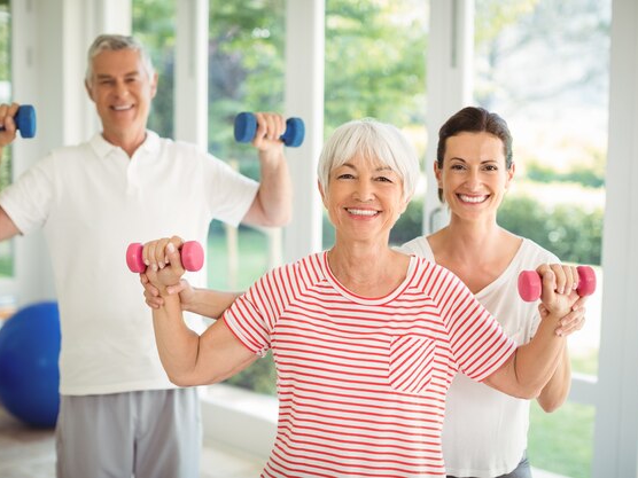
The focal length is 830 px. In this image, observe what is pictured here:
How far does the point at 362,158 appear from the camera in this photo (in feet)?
5.08

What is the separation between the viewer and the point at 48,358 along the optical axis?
388 centimetres

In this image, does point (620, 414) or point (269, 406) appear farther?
point (269, 406)

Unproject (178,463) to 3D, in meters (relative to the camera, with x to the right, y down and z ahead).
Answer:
(-0.40, 0.64, 2.36)

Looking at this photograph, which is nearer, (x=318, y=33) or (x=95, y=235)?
(x=95, y=235)

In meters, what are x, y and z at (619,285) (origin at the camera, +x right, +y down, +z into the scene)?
(0.94, 0.15, 2.61)

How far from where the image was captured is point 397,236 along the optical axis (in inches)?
155

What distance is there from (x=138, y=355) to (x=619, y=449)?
1526 millimetres

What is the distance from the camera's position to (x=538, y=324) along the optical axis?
1.68 metres

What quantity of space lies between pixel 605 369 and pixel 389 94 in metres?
2.13

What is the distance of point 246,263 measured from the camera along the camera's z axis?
5.05 m

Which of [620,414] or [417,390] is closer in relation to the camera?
[417,390]

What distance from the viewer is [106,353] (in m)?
2.32

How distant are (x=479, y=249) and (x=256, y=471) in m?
2.08

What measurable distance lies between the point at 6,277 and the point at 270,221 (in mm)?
2852

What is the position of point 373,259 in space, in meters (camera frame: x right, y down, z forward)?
(0.10, 0.04, 1.59)

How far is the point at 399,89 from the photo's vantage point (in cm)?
435

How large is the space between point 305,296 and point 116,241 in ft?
3.03

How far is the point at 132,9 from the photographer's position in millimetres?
4683

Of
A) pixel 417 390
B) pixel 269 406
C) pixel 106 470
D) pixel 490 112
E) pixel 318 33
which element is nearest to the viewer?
pixel 417 390

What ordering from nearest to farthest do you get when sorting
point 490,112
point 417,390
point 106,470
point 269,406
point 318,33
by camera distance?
point 417,390 < point 490,112 < point 106,470 < point 318,33 < point 269,406

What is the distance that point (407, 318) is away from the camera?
1.53m

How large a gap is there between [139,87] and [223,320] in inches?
41.8
